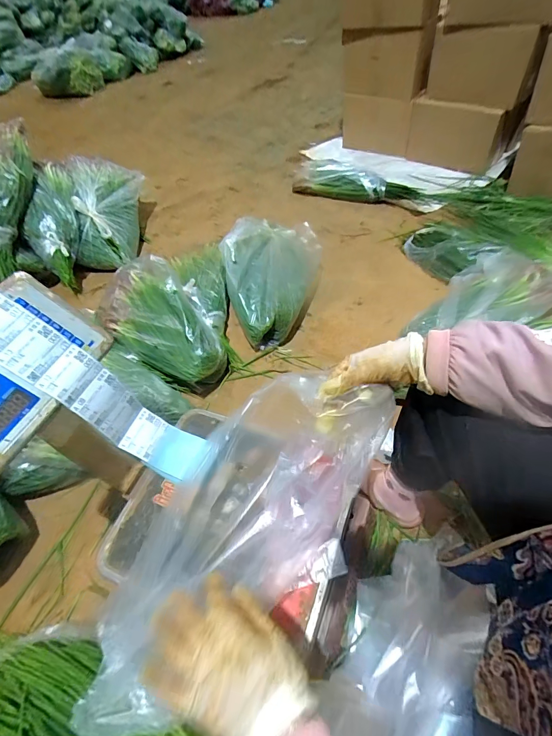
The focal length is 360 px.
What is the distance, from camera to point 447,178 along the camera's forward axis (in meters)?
1.433

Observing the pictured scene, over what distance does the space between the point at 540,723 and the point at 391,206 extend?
1.421 meters

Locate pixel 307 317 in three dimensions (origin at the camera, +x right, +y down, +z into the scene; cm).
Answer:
(9.8, -15.6, 111.0)

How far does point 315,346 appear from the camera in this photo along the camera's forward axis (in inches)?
41.55

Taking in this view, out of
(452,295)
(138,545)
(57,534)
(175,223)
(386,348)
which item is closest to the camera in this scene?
(386,348)

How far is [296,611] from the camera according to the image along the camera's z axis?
1.548ft

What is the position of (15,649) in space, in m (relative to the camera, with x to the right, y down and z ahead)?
(-0.437, 0.472, 0.604)

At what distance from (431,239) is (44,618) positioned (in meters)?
1.419

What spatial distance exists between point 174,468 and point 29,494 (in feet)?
1.705

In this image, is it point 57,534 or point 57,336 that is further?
point 57,534

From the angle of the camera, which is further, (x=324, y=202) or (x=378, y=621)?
(x=324, y=202)

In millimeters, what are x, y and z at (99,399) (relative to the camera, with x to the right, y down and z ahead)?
(-246, 44, 503)

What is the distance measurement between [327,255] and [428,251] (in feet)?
1.076

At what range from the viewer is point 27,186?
1220 mm

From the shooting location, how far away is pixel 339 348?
105.0cm

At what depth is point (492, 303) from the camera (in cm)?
83.3

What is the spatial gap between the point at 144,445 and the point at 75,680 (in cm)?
36.1

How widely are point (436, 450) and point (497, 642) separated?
203 mm

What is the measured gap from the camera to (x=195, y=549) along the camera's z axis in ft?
1.668

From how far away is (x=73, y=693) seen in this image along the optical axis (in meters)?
0.525

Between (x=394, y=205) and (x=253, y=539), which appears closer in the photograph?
(x=253, y=539)

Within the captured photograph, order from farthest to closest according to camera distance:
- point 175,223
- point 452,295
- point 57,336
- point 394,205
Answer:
1. point 175,223
2. point 394,205
3. point 452,295
4. point 57,336

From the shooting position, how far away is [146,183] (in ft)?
5.498
